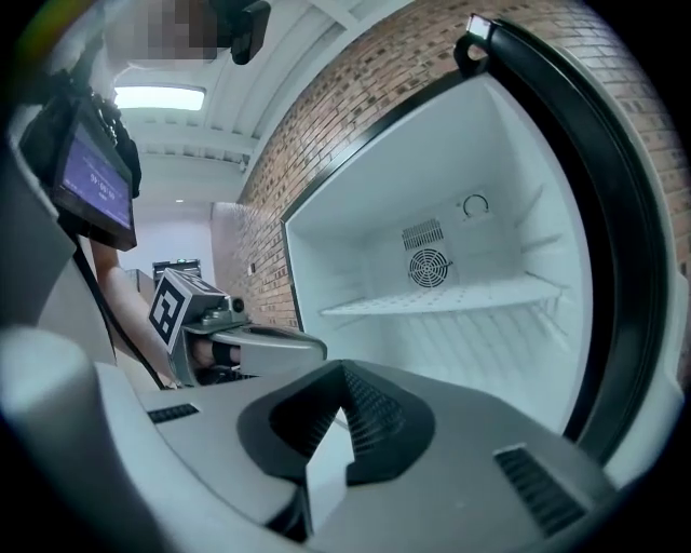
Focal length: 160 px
> Determine the physical width of the round fan grille near (429, 266). Round it.
Approximately 8 cm
> How far is the round fan grille near (429, 266) from me, looking through this camera? Round it.
Approximately 32 cm
